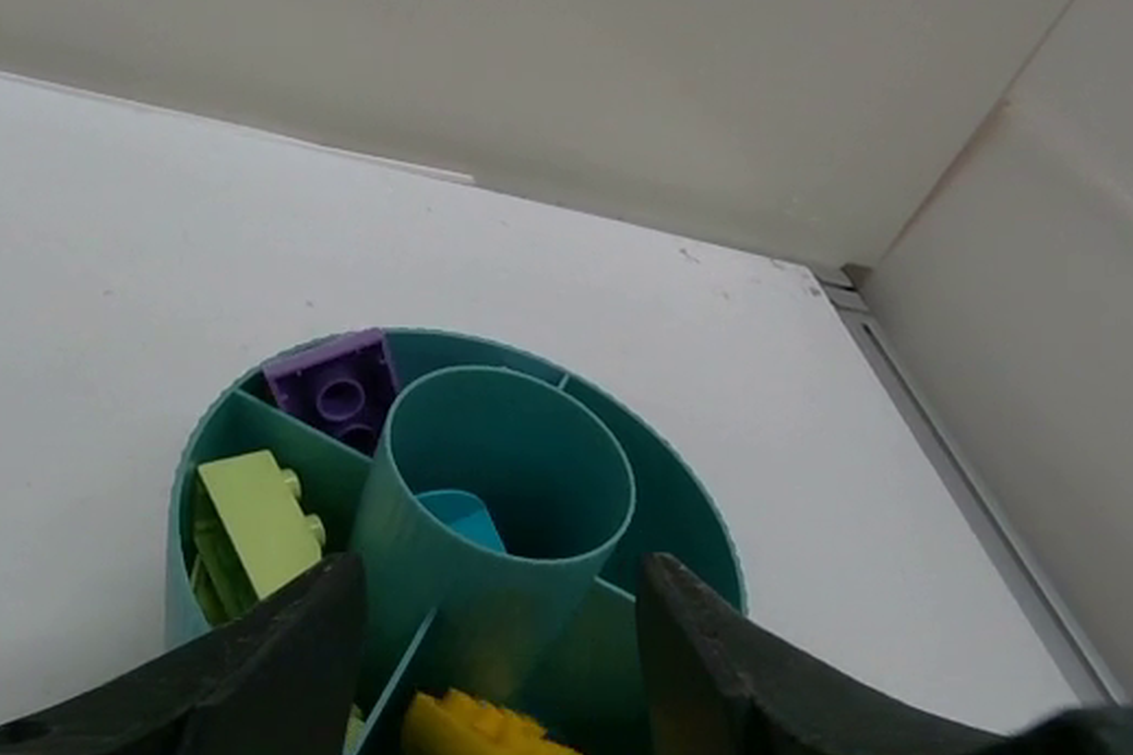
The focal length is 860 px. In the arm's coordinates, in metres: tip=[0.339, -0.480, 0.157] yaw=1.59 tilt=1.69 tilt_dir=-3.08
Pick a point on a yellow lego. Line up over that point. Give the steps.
Yellow lego: at (481, 749)
Spot straight below the gripper: (401, 741)
Error right in the image: about 0.014 m
Error up in the image: about -0.005 m
Image right, in the arm's axes = (cos(yaw), sin(yaw)) = (cos(1.59), sin(1.59)) = (-0.019, 1.000)
Image up, in the arm's axes = (-sin(yaw), cos(yaw)) = (-1.000, -0.019)
Move = error right * image right + error up * image up = 0.014 * (-0.019, 1.000) + (-0.005) * (-1.000, -0.019) = (0.005, 0.014) m
New position = tip + move = (0.339, -0.480) + (0.005, 0.014) = (0.344, -0.466) m
Length of the move = sqrt(0.005^2 + 0.014^2) = 0.015 m
Lined up to begin with (within 0.02 m)? 0.015 < 0.02, so yes
